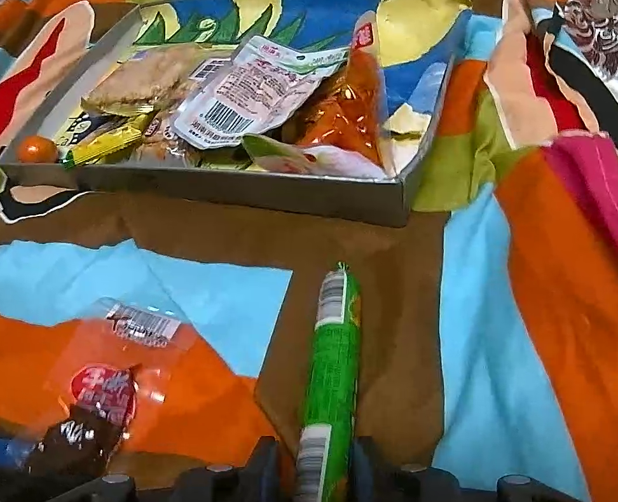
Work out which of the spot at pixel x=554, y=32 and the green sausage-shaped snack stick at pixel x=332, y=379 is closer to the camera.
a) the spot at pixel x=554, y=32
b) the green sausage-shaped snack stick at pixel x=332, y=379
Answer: b
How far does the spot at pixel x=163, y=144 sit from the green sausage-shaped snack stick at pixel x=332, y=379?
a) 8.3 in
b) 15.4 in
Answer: a
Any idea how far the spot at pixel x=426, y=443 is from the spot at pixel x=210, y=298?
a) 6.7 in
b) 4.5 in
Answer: b
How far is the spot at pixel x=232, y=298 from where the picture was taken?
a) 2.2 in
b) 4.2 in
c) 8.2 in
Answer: c
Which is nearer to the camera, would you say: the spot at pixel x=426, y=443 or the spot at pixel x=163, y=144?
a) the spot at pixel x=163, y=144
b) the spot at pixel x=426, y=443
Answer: b
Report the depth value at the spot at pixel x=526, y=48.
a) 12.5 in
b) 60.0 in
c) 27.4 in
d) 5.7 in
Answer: a
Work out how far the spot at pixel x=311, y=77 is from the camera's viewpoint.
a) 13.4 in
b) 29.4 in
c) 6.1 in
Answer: a
